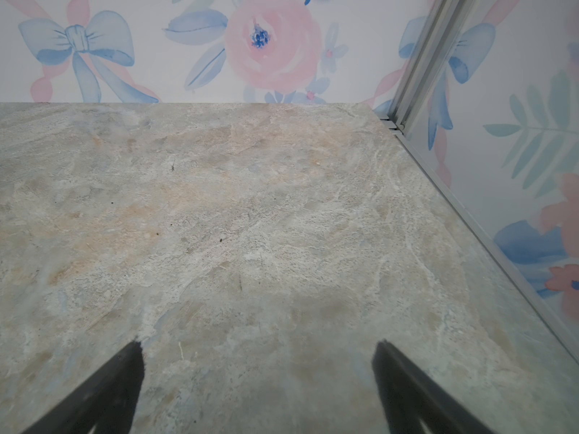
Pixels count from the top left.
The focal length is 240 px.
the point at [194, 264] further than 46 cm from cam
nope
Need to know the nearer one: the point at [551, 66] or the point at [106, 341].
the point at [106, 341]
In this picture, how far from the camera is the point at [452, 171]?
38.2 cm
Determine whether the point at [450, 161] or the point at [412, 179] is closer to the camera.
the point at [412, 179]
How far does the camera sit from the point at [458, 232]?
26.5 cm
